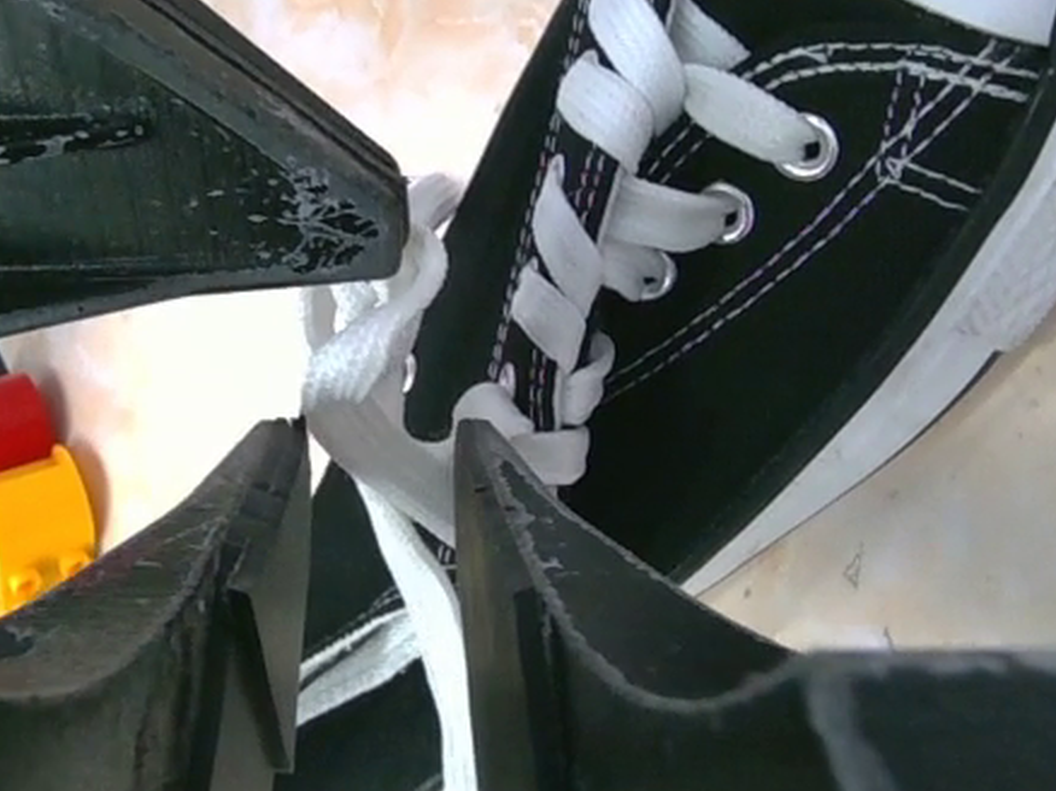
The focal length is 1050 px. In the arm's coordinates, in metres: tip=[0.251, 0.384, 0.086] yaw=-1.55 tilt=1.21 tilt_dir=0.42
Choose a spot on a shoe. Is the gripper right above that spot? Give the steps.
Shoe: pixel (832, 124)
Going straight down, the gripper lands at: (375, 442)
Gap right in the image: about 0.054 m
Gap up in the image: about 0.043 m
Image right, in the arm's axes = (cos(yaw), sin(yaw)) = (cos(-1.55), sin(-1.55)) = (0.021, -1.000)
Image up, in the arm's axes = (-sin(yaw), cos(yaw)) = (1.000, 0.021)
Move = gap right * image right + gap up * image up = 0.054 * (0.021, -1.000) + 0.043 * (1.000, 0.021) = (0.044, -0.053) m
Target = tip + move = (0.251, 0.384) + (0.044, -0.053) = (0.295, 0.331) m
Length of the move = sqrt(0.044^2 + (-0.053)^2) = 0.069 m
Lined up (within 0.02 m)? 0.069 >= 0.02, so no
